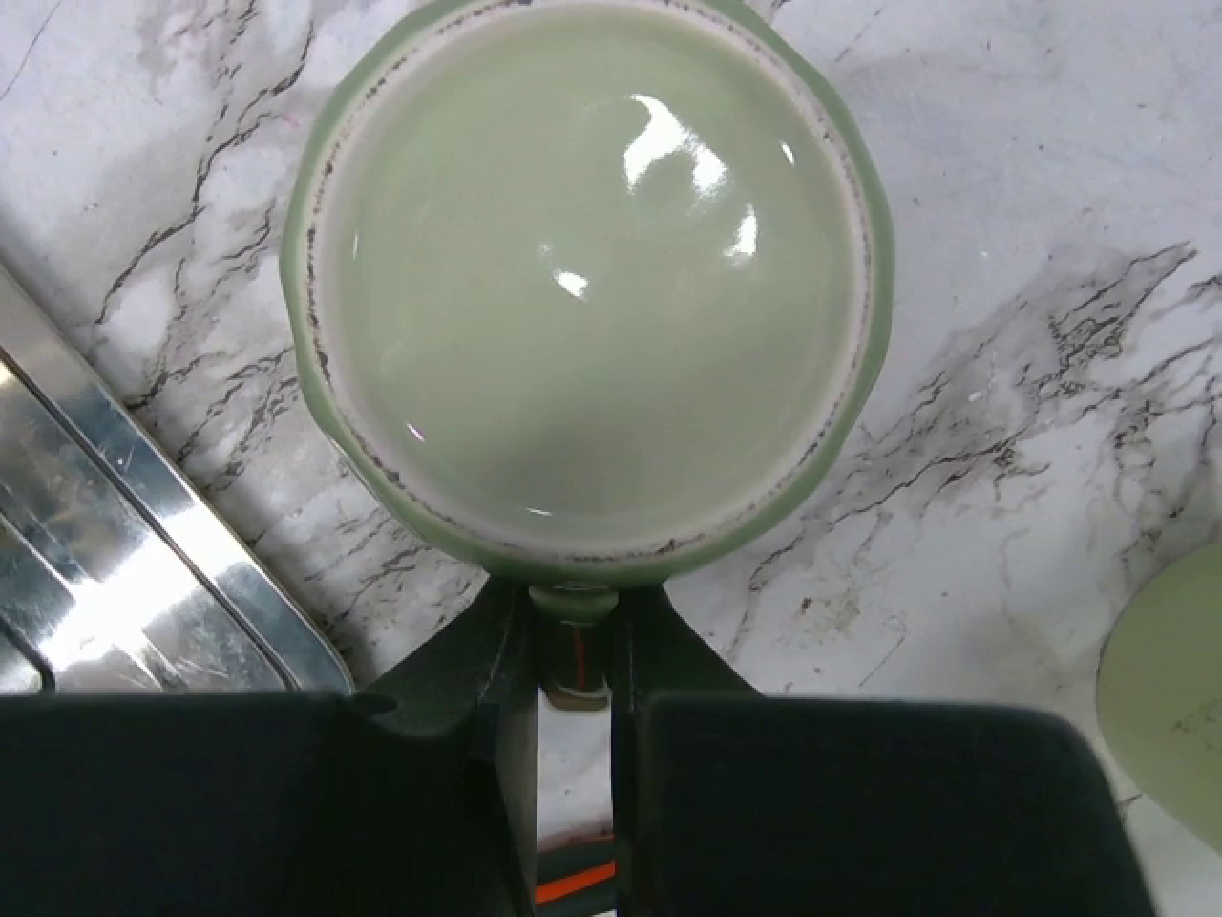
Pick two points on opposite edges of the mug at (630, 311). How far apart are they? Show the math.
Real size ≈ 7.5 cm
Edge pixels: (289, 311), (888, 311)
Size in pixels = 888 − 289 = 599 px
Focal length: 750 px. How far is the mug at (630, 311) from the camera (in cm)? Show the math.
Distance from the camera = focal length × real size ÷ size in pixels = 750 × 7.5 ÷ 599 = 9.4 cm
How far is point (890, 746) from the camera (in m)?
0.03
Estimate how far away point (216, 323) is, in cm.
17.7
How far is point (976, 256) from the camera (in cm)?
18.0
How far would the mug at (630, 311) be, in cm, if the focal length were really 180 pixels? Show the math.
Distance from the camera = focal length × real size ÷ size in pixels = 180 × 7.5 ÷ 599 = 2.3 cm
